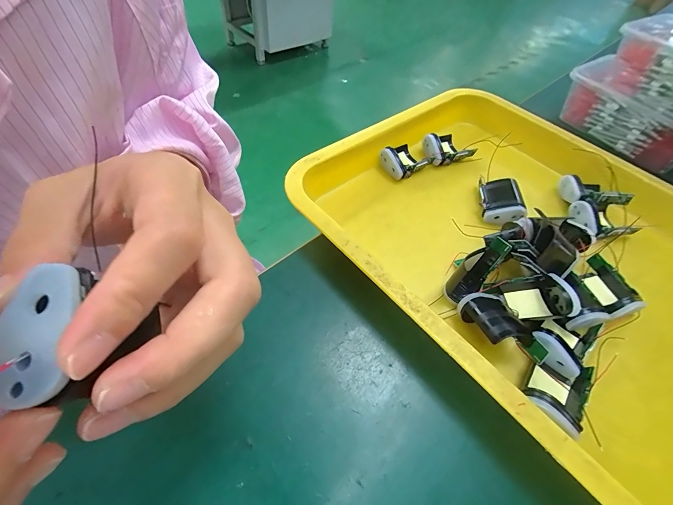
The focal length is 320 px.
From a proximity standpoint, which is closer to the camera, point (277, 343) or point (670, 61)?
point (277, 343)

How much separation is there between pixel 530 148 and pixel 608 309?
0.728 ft

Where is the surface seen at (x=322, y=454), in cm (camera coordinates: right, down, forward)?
(-0.8, 11.8, 18.9)

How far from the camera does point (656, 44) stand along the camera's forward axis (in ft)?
1.06

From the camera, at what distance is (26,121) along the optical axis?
0.15 m

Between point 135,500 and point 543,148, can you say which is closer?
point 135,500

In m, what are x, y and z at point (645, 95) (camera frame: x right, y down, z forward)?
(0.338, -0.171, 0.354)

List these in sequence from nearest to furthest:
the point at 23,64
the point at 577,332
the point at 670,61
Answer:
the point at 23,64 → the point at 577,332 → the point at 670,61

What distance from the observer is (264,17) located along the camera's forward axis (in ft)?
5.83

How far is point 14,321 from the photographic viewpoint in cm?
8.4

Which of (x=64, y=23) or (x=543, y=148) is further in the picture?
(x=543, y=148)

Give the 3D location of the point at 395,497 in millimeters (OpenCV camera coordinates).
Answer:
(33, 136, 180)

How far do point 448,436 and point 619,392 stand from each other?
126mm

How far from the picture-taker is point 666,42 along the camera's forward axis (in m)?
0.32

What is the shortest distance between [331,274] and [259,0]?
2.03 meters

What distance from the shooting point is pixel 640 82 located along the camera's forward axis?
35.4 cm

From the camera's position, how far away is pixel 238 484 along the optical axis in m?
0.18

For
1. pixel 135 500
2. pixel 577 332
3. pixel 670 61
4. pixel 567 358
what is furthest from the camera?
pixel 670 61

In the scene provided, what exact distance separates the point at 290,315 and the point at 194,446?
0.10 m

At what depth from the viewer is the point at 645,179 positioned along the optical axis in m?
0.32

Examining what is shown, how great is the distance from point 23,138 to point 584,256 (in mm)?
383

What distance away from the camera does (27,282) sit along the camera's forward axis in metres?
0.09

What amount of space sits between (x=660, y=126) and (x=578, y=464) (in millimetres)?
383
